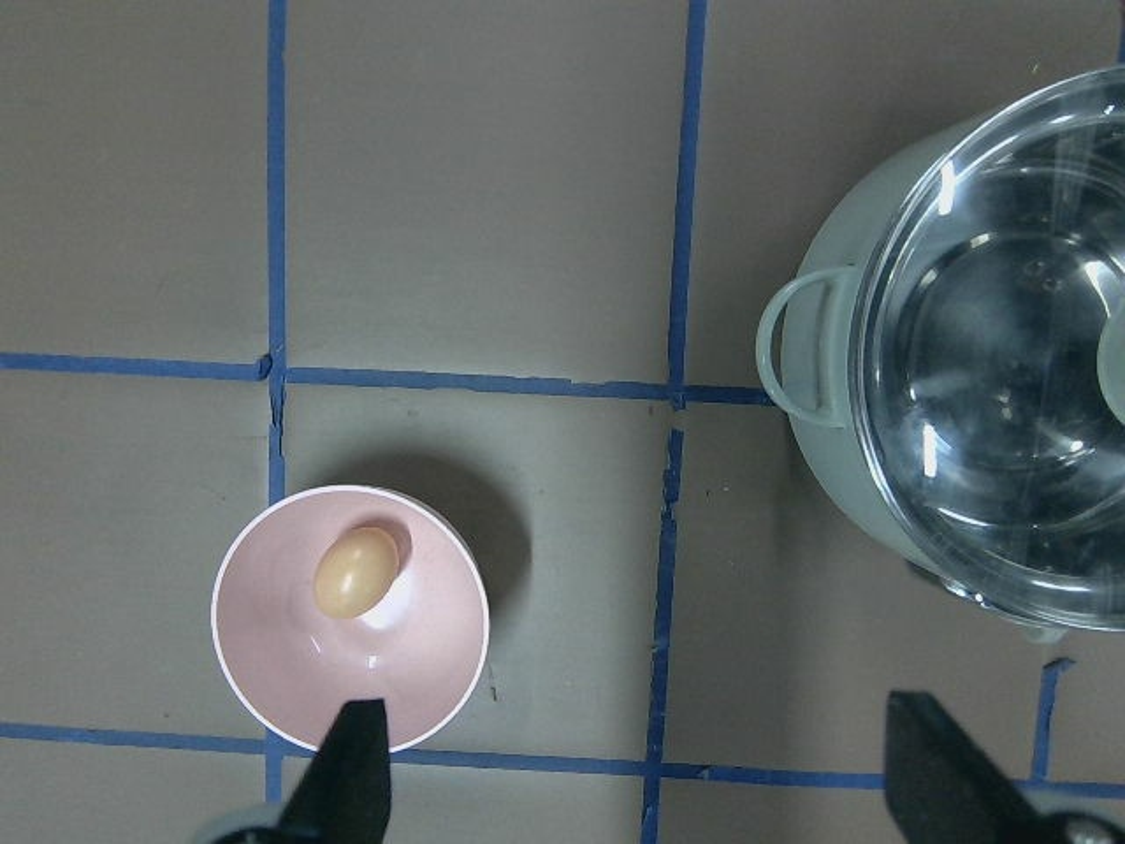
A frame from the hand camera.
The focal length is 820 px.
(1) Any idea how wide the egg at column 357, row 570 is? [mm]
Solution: 55
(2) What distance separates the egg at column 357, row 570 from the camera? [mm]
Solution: 461
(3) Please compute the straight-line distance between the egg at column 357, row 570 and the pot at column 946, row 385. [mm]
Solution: 340
